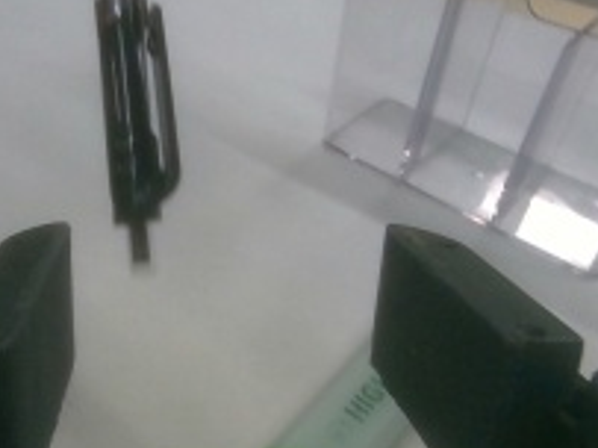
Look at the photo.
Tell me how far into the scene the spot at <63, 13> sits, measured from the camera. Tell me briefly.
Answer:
Roughly 38.7 centimeters.
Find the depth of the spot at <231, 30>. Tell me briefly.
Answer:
Estimated at 38.9 centimeters.
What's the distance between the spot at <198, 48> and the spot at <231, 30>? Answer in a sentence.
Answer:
It comes to 3.0 centimeters.
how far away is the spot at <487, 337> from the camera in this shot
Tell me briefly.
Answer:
Looks like 7.9 centimeters.
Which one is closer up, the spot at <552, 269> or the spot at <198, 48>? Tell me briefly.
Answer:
The spot at <552, 269>.
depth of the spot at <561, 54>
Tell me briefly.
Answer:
22.6 centimeters from the camera.
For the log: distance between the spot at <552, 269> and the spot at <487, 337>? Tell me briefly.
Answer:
Close to 20.1 centimeters.
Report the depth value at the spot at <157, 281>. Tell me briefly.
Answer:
Around 23.4 centimeters.
